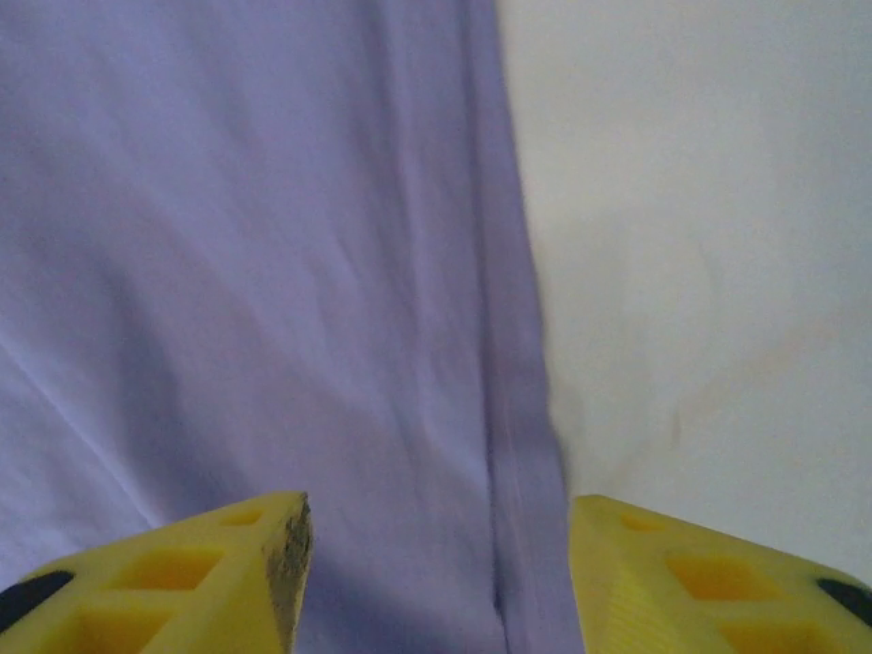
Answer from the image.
right of the claw: the hem at pixel [519, 409]? Yes or no? Answer: Yes
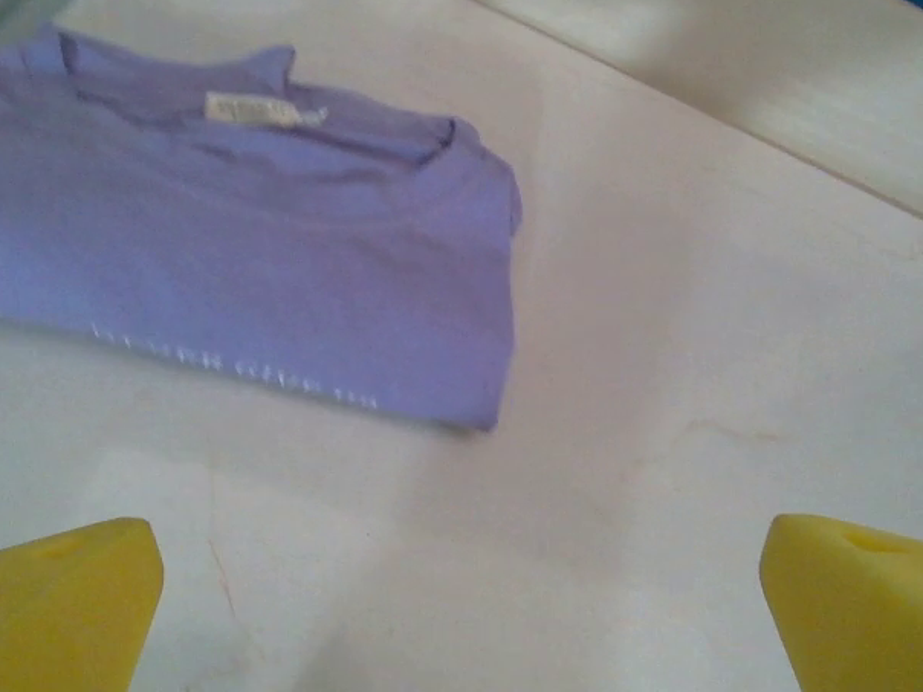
right of the claw: the t-shirt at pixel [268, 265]? Yes or no? Answer: No
